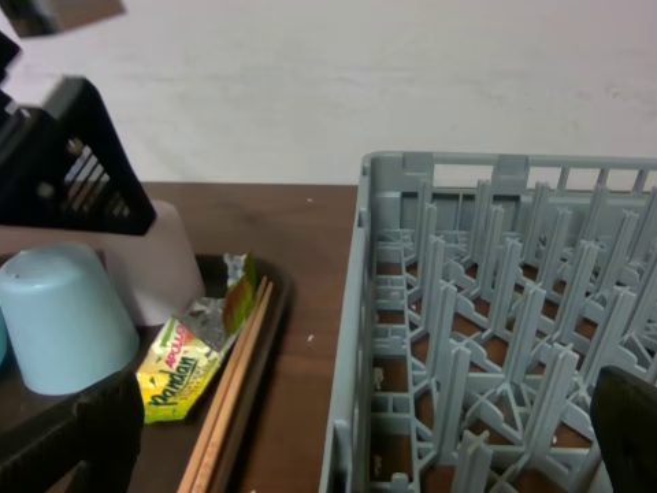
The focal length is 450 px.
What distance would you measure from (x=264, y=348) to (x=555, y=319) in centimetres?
22.4

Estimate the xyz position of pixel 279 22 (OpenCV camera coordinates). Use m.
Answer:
(-0.056, -0.261, 0.522)

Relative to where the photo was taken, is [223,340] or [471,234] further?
[471,234]

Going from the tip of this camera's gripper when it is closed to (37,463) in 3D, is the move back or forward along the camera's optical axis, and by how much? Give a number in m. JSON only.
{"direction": "back", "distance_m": 0.023}

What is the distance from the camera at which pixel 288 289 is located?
41.2cm

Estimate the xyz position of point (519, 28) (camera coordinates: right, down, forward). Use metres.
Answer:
(0.222, -0.254, 0.495)

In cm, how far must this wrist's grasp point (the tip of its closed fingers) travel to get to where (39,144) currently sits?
15.8

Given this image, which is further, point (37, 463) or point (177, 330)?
point (177, 330)

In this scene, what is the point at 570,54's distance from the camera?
0.502m

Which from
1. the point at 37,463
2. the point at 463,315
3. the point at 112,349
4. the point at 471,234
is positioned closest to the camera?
the point at 37,463

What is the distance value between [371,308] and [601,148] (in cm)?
44.3

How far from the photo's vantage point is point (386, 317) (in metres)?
0.354

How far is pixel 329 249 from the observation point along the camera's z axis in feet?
1.541

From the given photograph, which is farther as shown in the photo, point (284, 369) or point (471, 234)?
point (471, 234)

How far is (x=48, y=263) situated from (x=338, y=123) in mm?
375

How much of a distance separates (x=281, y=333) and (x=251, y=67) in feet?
1.144

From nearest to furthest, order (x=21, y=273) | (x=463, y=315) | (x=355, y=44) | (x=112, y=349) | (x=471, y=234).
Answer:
1. (x=21, y=273)
2. (x=112, y=349)
3. (x=463, y=315)
4. (x=471, y=234)
5. (x=355, y=44)

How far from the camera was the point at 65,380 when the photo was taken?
0.309m

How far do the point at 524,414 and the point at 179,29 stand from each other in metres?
0.540

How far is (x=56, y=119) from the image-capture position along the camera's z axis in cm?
17.7

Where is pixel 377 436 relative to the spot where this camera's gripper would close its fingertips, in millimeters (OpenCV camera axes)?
(21, 79, 169)

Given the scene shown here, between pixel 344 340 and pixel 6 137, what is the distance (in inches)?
6.11

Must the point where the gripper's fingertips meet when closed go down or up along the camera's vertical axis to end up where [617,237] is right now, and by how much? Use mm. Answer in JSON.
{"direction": "up", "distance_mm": 42}

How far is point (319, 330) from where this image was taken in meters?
0.362

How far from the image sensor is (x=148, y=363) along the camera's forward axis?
30.7cm

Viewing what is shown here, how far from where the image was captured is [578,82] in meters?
0.516

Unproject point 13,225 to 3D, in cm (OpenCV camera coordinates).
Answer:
(-11.9, -0.8, 17.8)
